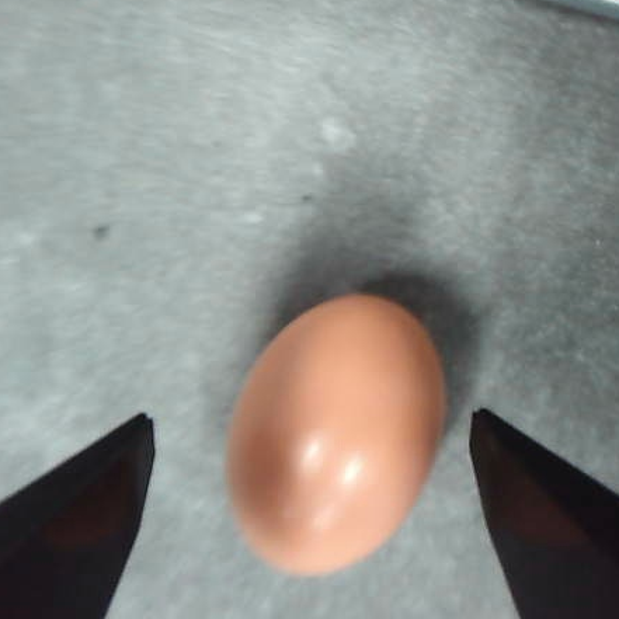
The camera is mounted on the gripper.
**Measure the width of the egg from the image.
1: 75 mm 2: 42 mm**
2

**Depth reading at the egg?
1: 189 mm 2: 76 mm 3: 120 mm**
3

